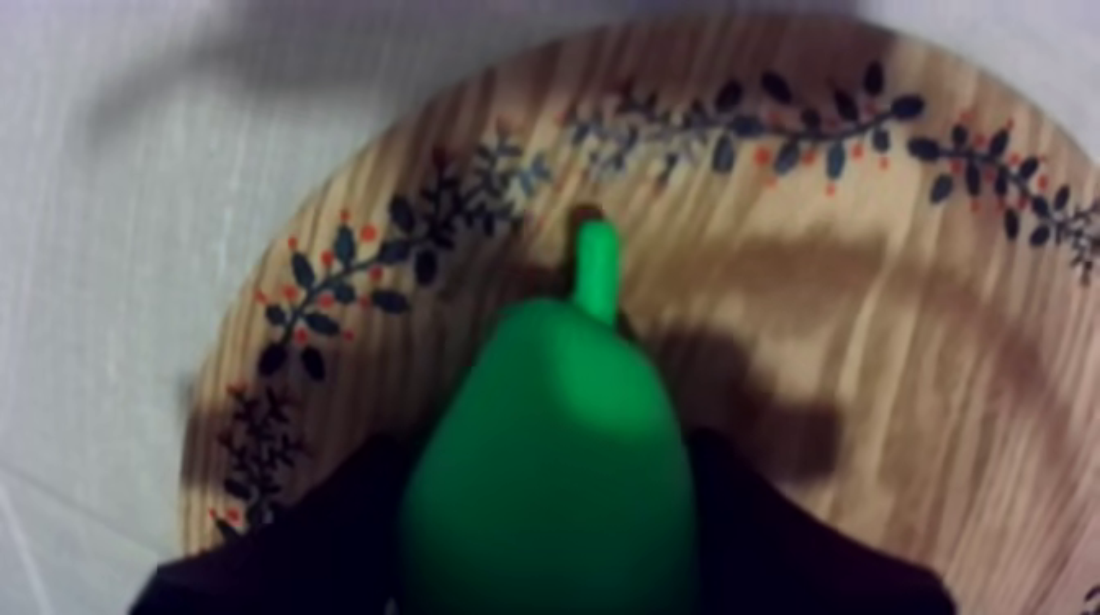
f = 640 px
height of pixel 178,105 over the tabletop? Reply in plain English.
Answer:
Its height is 0.0 cm.
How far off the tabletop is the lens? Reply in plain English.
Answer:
It's 13.6 cm up.
